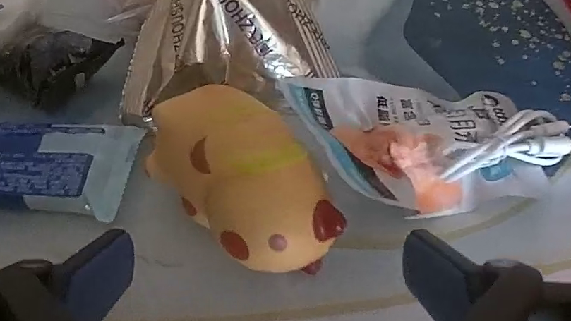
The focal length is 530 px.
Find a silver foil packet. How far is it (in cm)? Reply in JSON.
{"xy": [233, 19], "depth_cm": 22.4}
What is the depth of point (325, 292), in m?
0.184
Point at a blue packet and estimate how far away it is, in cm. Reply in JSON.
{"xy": [5, 166], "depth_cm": 21.8}
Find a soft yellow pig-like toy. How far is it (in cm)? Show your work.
Position in the image: (245, 178)
Edge pixels: (168, 100), (323, 255)
Span in the image = √((323 − 168)² + (255 − 100)²) = 219 px
Real span ≈ 7.7 cm
Distance = focal length × real span / span in the image = 530 × 7.7 / 219 = 18.6 cm
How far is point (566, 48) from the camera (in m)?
0.263
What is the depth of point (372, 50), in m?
0.271
